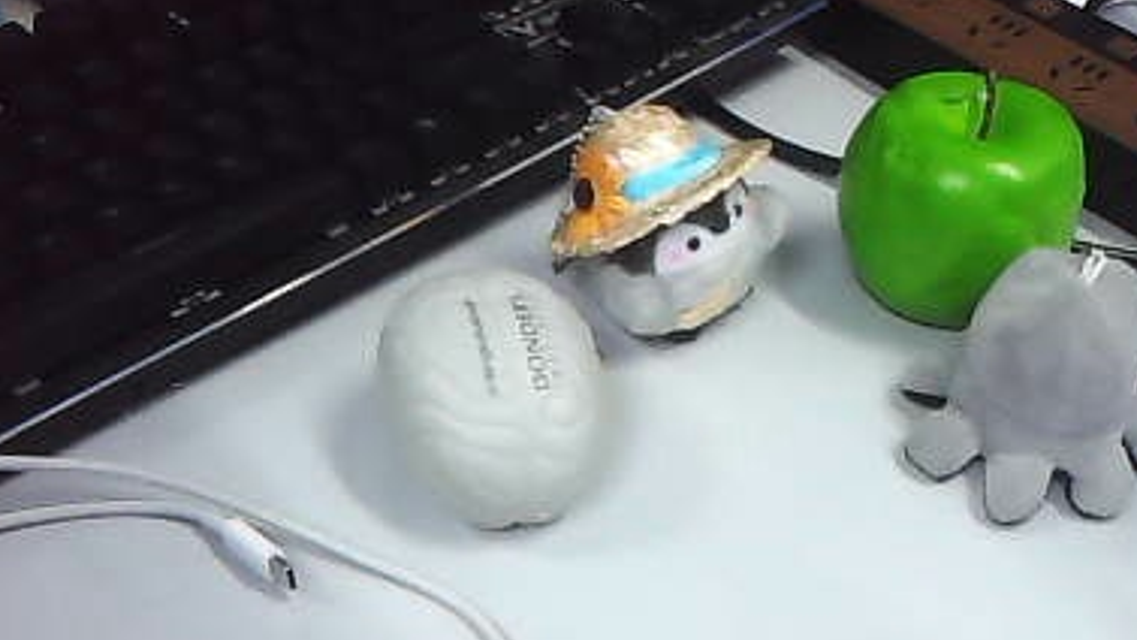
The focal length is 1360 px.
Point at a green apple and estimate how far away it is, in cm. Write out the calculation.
Location: (963, 179)
Opposite edges: (854, 268), (1057, 102)
Size in the image = √((1057 - 854)² + (268 - 102)²) = 262 px
Real size ≈ 8.4 cm
Depth = focal length · real size / size in the image = 1360 · 8.4 / 262 = 43.6 cm
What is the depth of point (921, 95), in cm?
44.0
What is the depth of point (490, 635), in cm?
34.1
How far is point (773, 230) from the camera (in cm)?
43.4
